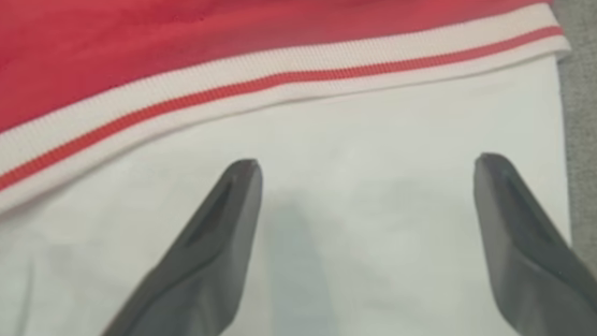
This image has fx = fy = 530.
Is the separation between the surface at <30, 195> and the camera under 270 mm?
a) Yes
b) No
a)
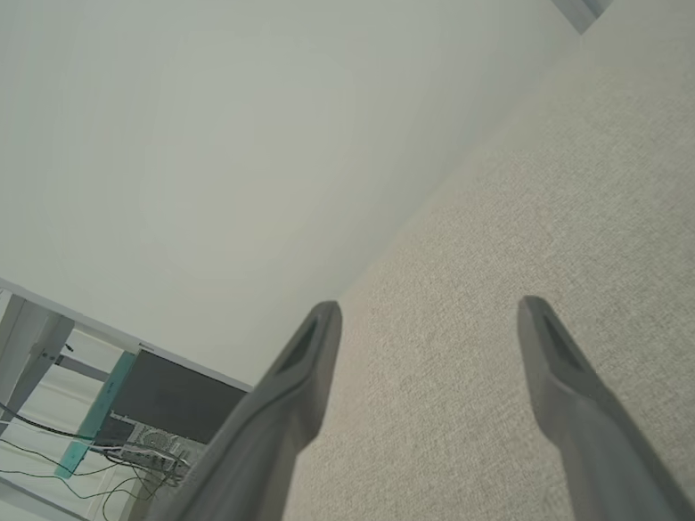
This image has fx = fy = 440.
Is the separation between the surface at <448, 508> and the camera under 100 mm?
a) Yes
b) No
b)
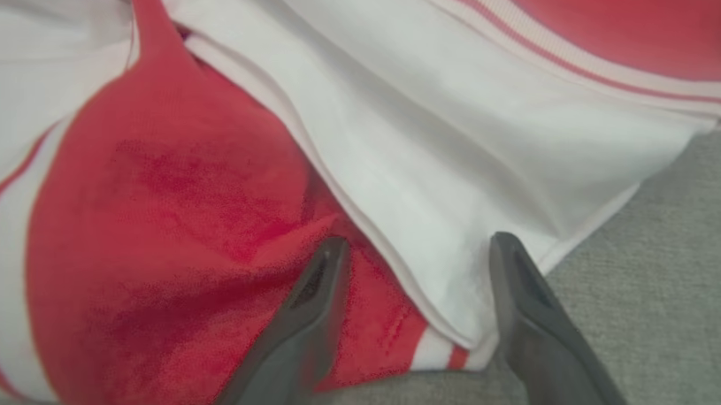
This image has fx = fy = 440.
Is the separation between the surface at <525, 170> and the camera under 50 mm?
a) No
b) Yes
a)
